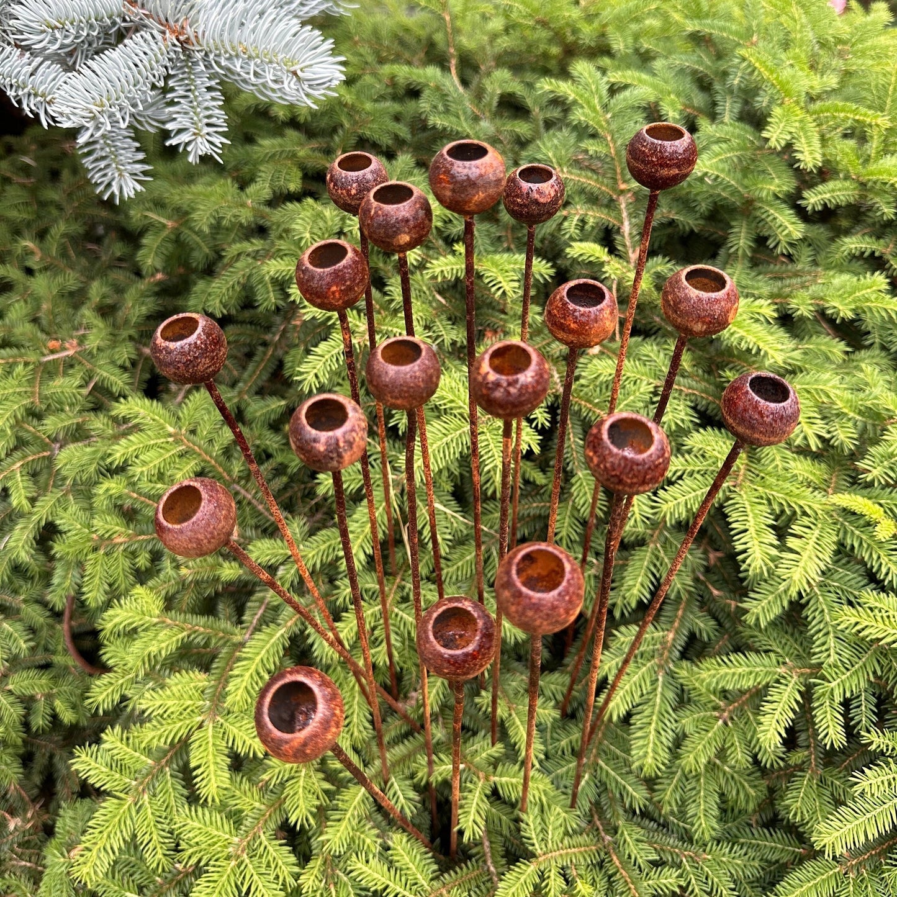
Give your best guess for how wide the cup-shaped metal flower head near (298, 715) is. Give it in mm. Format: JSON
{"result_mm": 41}
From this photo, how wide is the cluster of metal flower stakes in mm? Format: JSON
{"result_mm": 342}
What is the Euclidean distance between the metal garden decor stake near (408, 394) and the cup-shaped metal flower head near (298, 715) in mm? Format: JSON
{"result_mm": 157}
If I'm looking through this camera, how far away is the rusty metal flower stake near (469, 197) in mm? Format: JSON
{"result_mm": 476}
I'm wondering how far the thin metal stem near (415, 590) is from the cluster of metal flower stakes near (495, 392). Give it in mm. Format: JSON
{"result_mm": 154}
